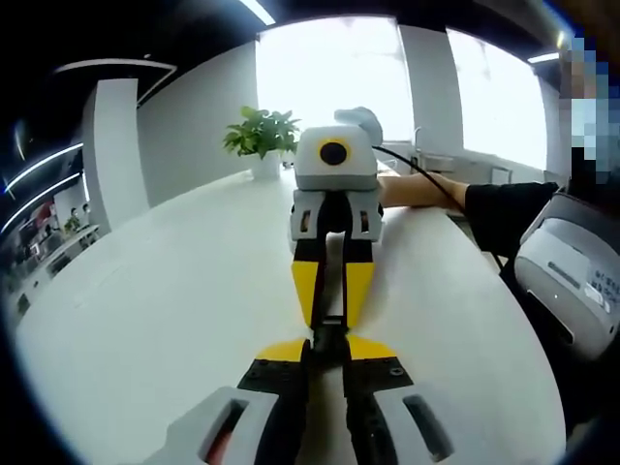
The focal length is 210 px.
What's the depth of the broad white table at x=165, y=291 in this frame?
Answer: 18.8 centimetres.
If I'm looking through this camera, how far away is the dark buckle at x=329, y=337?
Answer: 12.5 centimetres.
How far into the scene is the potted green plant at x=260, y=139, counting from the camera?
Answer: 79.3 centimetres.
How far back from the point at x=451, y=393 is the point at x=399, y=299 along the optical axis?
Answer: 8.4 centimetres.
